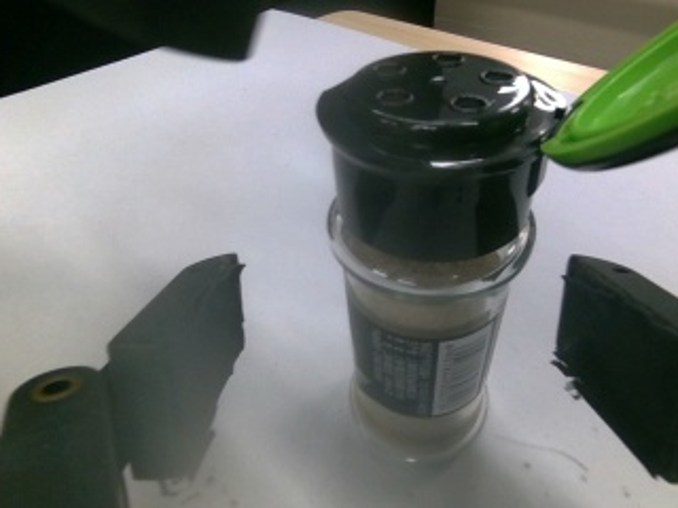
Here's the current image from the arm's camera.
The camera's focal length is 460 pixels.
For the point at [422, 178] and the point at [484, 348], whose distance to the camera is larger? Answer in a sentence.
The point at [484, 348] is further.
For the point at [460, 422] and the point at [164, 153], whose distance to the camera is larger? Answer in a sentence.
The point at [164, 153] is further.
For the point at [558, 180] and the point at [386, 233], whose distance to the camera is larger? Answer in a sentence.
The point at [558, 180] is further.
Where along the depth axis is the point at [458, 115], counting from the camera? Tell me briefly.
Roughly 0.068 meters from the viewpoint.
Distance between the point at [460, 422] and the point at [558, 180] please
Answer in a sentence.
That's roughly 0.152 meters.
